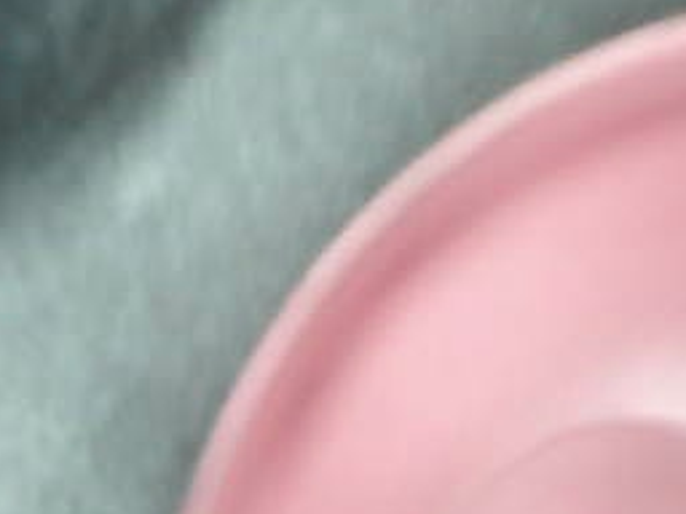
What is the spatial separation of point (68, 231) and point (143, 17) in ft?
0.120

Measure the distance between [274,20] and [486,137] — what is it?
8.1cm

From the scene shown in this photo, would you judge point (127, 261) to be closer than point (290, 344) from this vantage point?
No

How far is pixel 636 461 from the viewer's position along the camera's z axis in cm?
19.9

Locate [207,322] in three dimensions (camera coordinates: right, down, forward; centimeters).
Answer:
(-2.2, 1.0, 19.2)

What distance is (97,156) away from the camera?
7.54 inches

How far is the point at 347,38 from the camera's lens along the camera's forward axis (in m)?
0.200

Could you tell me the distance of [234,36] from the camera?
0.197 metres

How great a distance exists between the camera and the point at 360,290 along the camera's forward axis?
5.37 inches

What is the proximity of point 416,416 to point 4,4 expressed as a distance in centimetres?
9.2

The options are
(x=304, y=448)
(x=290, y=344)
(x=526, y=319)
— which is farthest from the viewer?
(x=526, y=319)

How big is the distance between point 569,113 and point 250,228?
0.072 m

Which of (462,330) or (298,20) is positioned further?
(298,20)

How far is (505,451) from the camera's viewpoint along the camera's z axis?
19.4 cm

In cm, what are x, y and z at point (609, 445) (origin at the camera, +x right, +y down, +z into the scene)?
(4.3, 3.1, 19.9)

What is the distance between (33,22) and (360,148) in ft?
0.184

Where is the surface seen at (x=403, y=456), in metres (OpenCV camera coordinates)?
(0.009, 0.030, 0.179)

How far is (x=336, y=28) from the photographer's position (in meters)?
0.200

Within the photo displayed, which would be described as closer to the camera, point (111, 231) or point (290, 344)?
point (290, 344)

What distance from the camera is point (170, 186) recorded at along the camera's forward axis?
0.193m

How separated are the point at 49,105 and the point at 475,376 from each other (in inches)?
3.11

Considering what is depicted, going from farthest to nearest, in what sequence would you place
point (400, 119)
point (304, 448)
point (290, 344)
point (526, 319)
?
point (400, 119), point (526, 319), point (304, 448), point (290, 344)

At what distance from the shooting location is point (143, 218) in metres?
0.192
